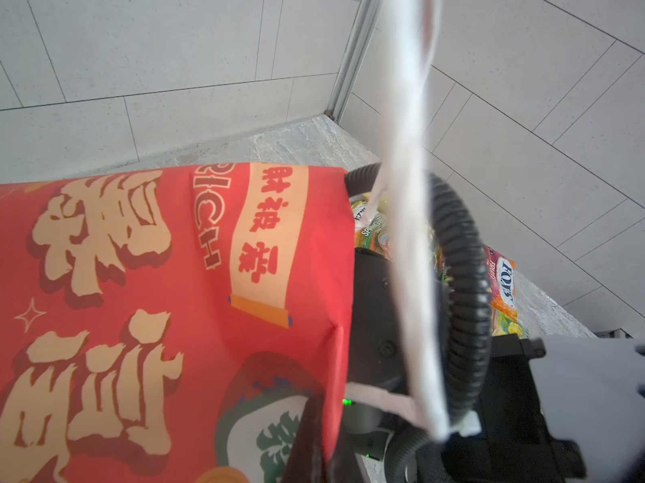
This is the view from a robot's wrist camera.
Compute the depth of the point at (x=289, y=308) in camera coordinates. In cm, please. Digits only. 9.6
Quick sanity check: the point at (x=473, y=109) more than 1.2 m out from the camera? No.
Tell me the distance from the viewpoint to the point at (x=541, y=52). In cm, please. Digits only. 45.6
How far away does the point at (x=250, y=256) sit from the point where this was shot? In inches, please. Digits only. 3.9
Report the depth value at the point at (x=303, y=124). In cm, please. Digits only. 58.9
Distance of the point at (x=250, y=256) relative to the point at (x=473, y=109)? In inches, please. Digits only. 24.1
